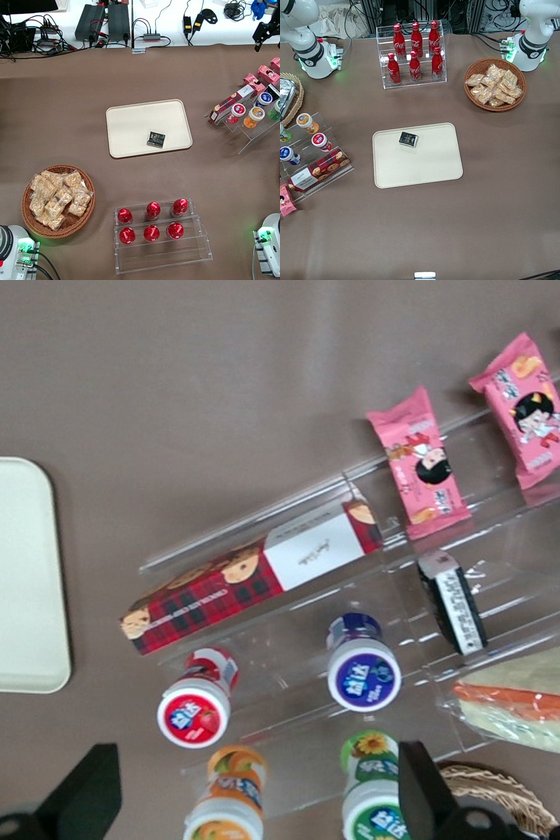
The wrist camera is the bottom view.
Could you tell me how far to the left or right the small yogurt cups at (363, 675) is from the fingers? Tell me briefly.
Just about 6.1 cm to the right.

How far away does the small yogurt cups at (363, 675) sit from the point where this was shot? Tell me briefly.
Estimated at 36.1 cm.

